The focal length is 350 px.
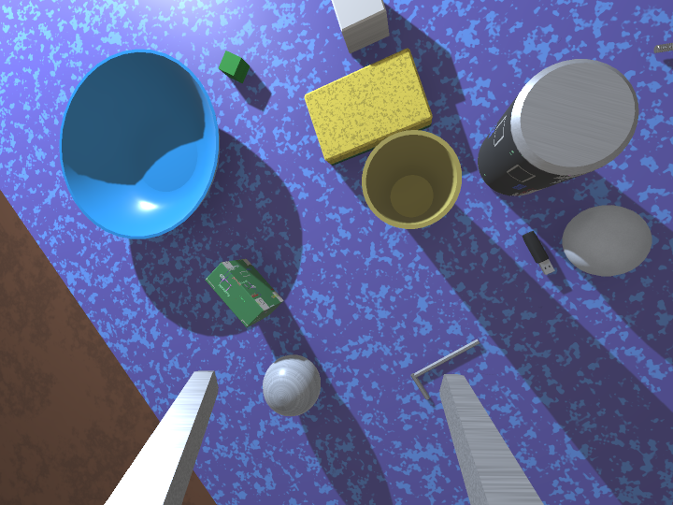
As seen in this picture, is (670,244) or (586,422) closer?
(670,244)

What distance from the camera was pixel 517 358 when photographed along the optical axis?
326mm

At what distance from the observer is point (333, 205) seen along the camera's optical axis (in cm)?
35.7

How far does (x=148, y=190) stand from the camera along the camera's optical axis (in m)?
0.397

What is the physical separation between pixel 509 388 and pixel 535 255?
127 millimetres

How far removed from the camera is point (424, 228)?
0.338 m

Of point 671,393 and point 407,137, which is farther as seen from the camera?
point 671,393

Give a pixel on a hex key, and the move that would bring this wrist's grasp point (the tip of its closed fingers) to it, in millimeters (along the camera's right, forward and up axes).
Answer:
[438,363], offset (101, 213, -61)

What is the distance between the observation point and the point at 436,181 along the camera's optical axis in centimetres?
30.4

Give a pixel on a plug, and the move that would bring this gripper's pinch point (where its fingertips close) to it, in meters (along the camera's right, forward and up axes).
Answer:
(537, 252), offset (0.180, 0.183, 0.046)

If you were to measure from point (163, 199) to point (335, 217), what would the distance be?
0.198m

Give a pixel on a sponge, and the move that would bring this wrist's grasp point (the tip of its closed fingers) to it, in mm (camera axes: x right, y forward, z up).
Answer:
[368, 108], offset (32, 195, 178)

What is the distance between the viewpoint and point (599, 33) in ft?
0.980

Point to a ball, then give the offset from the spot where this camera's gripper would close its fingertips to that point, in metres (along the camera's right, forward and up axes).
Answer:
(292,385), offset (-0.038, 0.194, -0.075)

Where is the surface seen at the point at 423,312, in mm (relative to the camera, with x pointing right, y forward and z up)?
(85, 342, -59)

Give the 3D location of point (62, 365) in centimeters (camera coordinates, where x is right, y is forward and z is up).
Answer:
(-98.3, 125.5, -40.3)

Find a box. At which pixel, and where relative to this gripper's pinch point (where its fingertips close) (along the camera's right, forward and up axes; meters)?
[244, 291], offset (-0.083, 0.201, 0.010)

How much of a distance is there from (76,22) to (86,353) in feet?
3.859

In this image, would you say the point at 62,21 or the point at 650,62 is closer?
the point at 650,62

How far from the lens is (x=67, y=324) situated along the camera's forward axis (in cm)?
124.0

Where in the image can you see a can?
(560, 127)

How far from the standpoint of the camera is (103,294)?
16.68 inches

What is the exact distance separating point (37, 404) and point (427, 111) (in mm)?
1678
